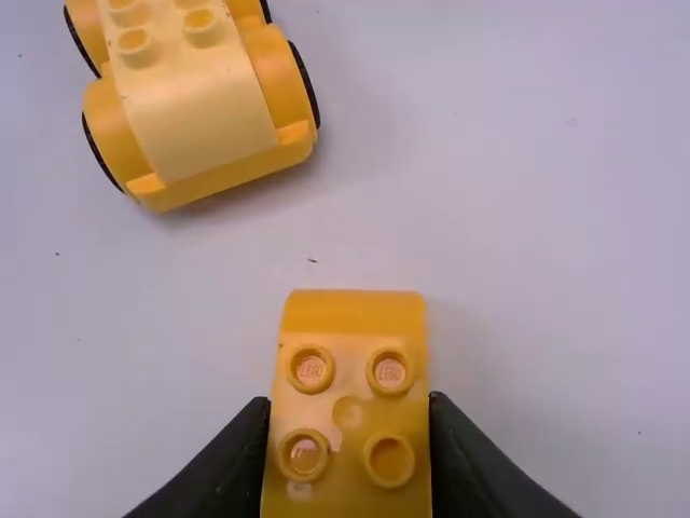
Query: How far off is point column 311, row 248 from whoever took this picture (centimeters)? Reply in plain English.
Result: From where the picture was taken, point column 311, row 248 is about 12.1 centimeters away.
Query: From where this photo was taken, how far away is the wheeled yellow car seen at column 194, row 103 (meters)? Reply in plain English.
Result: The distance between the lens and the wheeled yellow car seen at column 194, row 103 is 0.101 meters.
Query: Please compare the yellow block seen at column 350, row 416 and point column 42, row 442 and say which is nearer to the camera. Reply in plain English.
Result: Depth-wise, of the yellow block seen at column 350, row 416 and point column 42, row 442, the nearer is the yellow block seen at column 350, row 416.
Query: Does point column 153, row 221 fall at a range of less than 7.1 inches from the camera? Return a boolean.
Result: True
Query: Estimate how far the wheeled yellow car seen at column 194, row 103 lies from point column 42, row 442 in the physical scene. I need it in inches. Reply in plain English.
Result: The segment joining point column 42, row 442 and the wheeled yellow car seen at column 194, row 103 has a length of 3.6 inches.
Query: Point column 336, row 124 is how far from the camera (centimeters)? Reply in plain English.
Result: The estimated depth of point column 336, row 124 from the camera is 13.9 centimeters.
